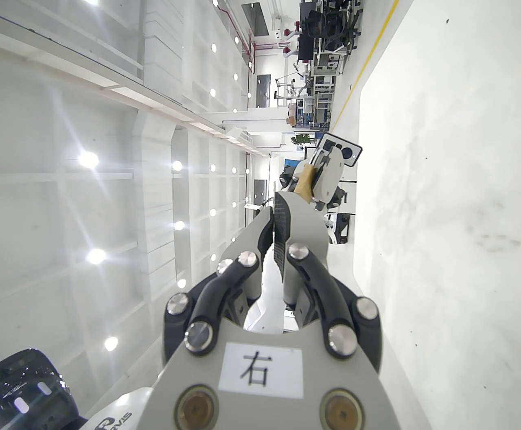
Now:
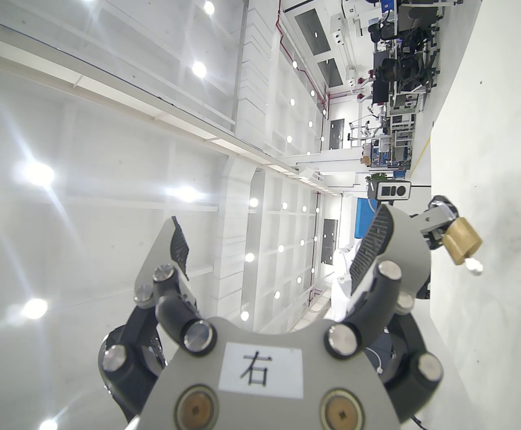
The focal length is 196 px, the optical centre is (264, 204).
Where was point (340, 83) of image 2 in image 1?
[266, 33]
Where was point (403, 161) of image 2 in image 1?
[323, 122]
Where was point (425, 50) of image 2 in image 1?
[349, 9]
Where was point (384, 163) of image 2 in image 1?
[307, 125]
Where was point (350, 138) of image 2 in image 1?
[276, 96]
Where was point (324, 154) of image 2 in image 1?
[251, 113]
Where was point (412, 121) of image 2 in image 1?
[332, 83]
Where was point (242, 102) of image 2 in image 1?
[151, 41]
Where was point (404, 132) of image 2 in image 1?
[325, 94]
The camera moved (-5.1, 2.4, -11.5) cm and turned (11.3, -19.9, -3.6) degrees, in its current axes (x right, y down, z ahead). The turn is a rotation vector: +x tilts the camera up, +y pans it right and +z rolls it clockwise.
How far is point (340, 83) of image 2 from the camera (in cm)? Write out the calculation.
In image 1: (266, 33)
Lens distortion: too large to triangulate
Estimated depth ≈ 610.0 cm
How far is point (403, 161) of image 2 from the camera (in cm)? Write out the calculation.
In image 1: (323, 122)
Lens distortion: small
With the camera's turn undone = (323, 122) rotated by (-11.3, 19.9, 3.6) degrees = (407, 160)
Shift in x = 407 - 403 = 4 px, too small to triangulate
Estimated depth ≈ 538.0 cm
